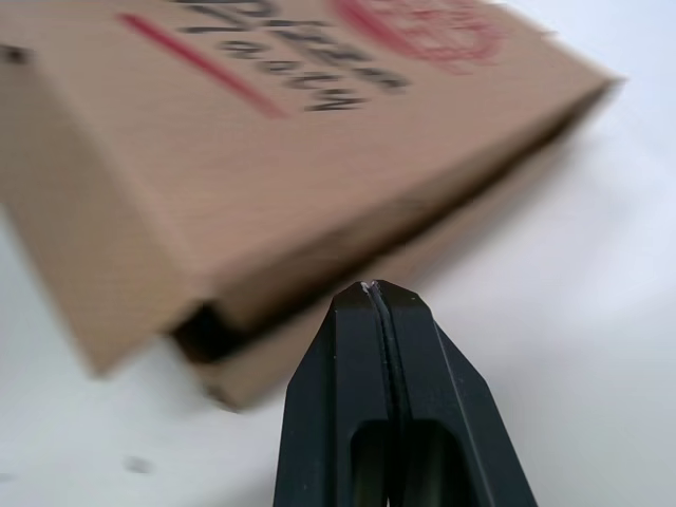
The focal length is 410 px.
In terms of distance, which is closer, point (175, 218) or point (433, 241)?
point (175, 218)

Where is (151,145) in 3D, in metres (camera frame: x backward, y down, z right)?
(-0.087, -0.023, -0.040)

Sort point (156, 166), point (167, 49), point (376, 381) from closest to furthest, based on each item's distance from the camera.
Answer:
1. point (376, 381)
2. point (156, 166)
3. point (167, 49)

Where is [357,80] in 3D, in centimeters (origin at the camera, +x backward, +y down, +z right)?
(-12.8, -5.4, 0.5)

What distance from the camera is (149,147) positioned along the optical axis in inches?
3.41

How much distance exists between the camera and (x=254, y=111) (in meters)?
0.105

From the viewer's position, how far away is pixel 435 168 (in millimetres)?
113

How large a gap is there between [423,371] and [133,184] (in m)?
0.064

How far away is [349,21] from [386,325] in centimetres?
13.2

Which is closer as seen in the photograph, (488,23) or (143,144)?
(143,144)

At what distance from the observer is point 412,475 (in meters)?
0.061

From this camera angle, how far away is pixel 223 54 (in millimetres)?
118

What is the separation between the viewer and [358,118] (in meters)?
0.115

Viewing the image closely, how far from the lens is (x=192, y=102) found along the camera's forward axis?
10.1cm

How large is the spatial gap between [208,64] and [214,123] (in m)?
0.026

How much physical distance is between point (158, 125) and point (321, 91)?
1.90 inches

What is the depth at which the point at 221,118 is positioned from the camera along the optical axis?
0.327 ft

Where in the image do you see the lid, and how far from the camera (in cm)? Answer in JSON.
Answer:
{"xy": [265, 137], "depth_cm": 9.9}
